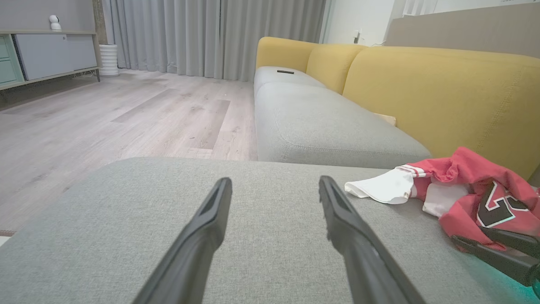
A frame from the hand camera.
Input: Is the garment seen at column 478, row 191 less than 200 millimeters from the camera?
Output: No
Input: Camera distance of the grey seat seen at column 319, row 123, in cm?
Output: 77.5 centimeters
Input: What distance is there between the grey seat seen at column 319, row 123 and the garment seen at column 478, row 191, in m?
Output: 0.516 meters
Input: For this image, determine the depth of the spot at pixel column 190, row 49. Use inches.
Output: 135.2 inches
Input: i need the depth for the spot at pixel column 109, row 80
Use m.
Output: 2.613 meters
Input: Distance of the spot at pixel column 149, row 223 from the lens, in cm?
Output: 27.2 centimeters
